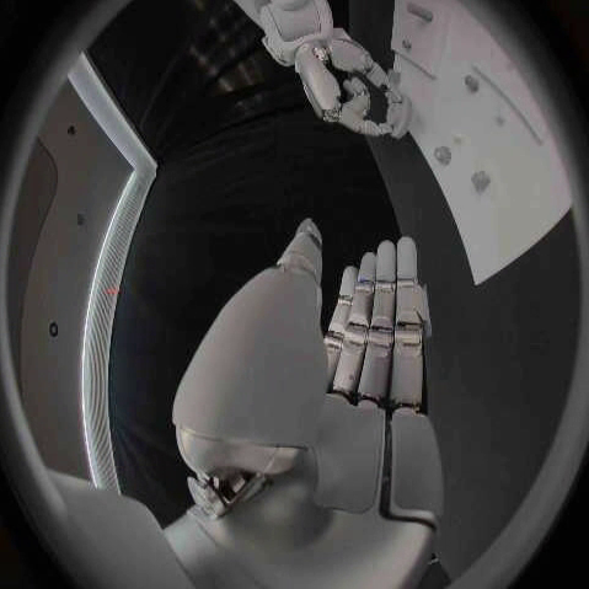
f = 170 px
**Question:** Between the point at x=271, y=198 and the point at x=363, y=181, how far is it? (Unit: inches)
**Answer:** 19.5 inches

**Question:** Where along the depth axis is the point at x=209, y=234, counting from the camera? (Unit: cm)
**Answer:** 83.7 centimetres

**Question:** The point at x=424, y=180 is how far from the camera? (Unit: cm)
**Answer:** 22.6 centimetres

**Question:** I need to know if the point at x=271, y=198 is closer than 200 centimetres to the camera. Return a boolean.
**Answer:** True

